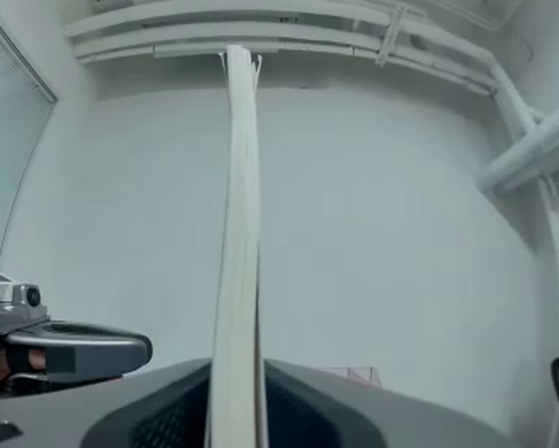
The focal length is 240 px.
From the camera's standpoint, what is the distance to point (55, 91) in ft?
3.13

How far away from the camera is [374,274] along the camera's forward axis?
1.08 m

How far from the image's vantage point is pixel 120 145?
3.796ft

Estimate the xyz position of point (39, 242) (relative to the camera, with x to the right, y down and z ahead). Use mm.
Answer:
(-1252, 79, 907)

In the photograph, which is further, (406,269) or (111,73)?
(111,73)

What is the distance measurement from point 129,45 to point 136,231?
1040 millimetres

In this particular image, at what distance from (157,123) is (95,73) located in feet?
2.55

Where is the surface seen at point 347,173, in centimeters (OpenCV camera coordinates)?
(34.0, -25.3, 121.5)

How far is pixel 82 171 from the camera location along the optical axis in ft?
3.57

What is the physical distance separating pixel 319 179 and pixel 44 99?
1572 mm

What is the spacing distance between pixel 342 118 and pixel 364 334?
3.624 ft

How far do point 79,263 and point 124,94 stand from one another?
110.3cm

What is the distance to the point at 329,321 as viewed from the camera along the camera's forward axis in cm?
100.7

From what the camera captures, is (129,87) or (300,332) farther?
(129,87)

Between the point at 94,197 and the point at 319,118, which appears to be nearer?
the point at 94,197

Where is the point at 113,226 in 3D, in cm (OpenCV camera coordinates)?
(-80.1, 0.2, 101.3)

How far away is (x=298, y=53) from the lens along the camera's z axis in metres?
1.46

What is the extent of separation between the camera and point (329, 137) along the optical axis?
4.161 feet

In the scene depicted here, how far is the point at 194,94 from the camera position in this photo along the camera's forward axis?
4.290ft

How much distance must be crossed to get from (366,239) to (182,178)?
928 millimetres

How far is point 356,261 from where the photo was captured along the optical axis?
1.09 meters
